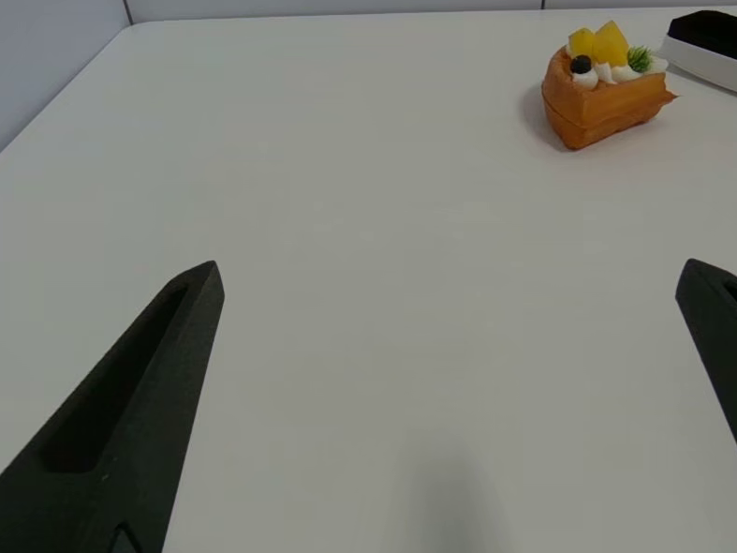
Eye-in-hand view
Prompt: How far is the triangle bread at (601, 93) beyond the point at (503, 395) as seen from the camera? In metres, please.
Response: Roughly 0.127 m

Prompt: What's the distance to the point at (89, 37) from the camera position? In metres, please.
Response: Roughly 0.547 m

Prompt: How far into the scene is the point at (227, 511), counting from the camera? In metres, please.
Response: Roughly 0.200 m

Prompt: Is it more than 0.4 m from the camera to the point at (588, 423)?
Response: No

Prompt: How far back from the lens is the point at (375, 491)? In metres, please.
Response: Roughly 0.200 m

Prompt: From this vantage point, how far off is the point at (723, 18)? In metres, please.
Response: Roughly 0.451 m

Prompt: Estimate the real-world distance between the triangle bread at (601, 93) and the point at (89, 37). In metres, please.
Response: Roughly 0.435 m

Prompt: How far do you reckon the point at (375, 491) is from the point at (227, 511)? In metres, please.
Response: Roughly 0.049 m

